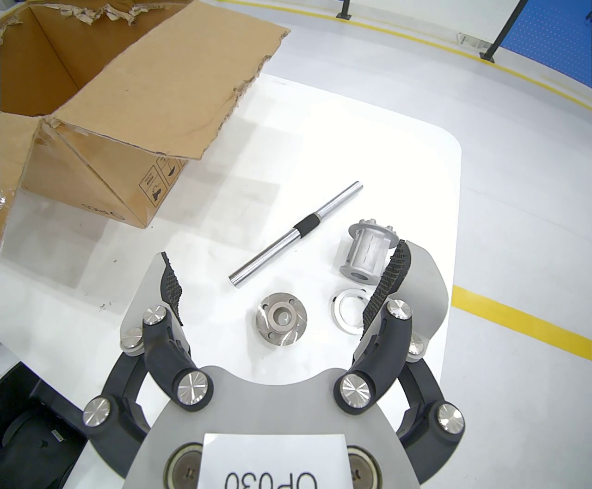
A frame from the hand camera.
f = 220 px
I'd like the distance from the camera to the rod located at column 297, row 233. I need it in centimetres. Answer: 27.9
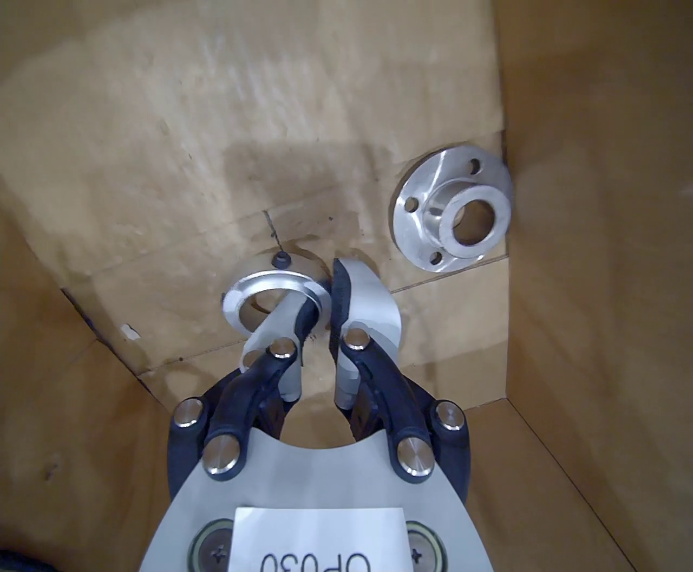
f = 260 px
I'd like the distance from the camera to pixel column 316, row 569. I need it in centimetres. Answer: 10.0
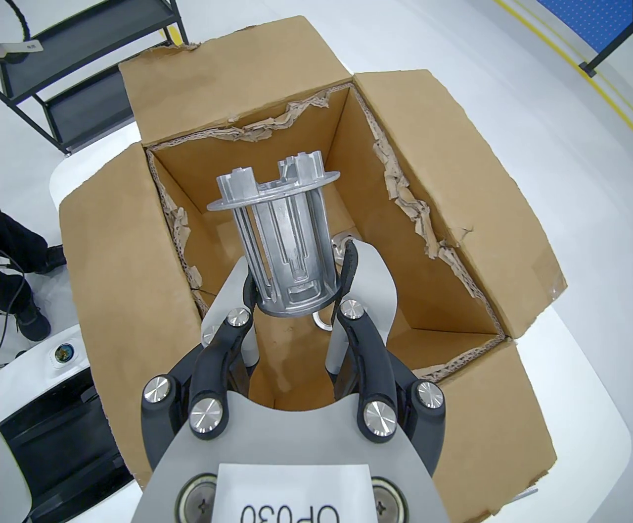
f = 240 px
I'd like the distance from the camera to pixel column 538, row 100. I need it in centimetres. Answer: 132.6
